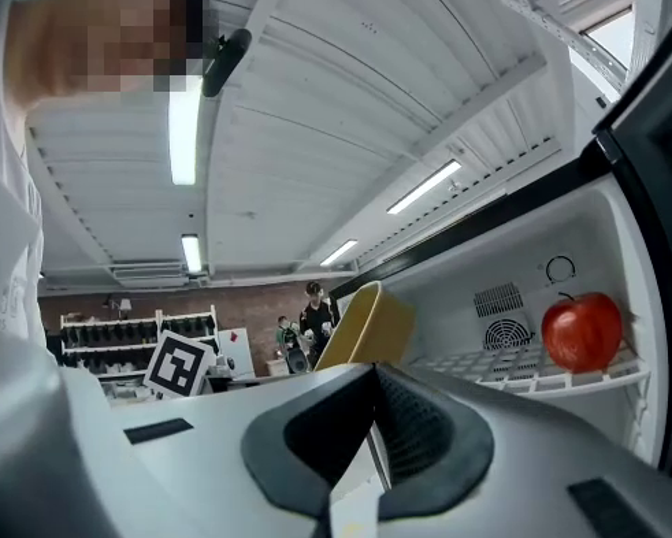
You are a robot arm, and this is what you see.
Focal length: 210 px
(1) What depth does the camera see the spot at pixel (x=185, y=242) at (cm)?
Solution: 240.3 centimeters
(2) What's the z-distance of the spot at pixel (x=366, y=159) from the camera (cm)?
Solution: 223.0 centimeters
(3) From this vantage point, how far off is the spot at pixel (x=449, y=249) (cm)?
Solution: 17.8 centimeters
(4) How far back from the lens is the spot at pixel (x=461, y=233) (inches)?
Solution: 6.5 inches
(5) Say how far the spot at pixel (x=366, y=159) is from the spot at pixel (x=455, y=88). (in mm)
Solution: 1229 millimeters
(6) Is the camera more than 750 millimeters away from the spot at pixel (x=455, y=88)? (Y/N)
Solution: Y
